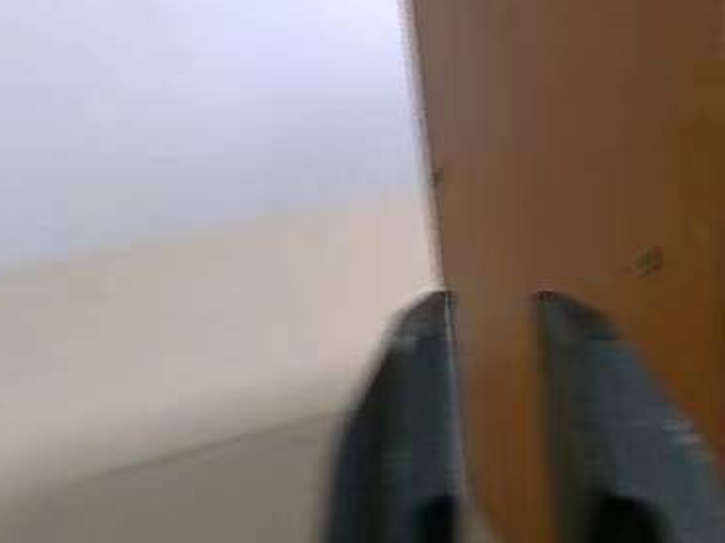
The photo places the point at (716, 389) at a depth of 16.0 centimeters.
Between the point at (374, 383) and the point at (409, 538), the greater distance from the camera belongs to the point at (374, 383).
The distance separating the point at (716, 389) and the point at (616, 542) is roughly 10.2 centimeters.
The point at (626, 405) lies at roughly 8.1 centimeters from the camera.
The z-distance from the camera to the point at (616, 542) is 7.2 centimeters.
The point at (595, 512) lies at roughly 7.2 centimeters from the camera.
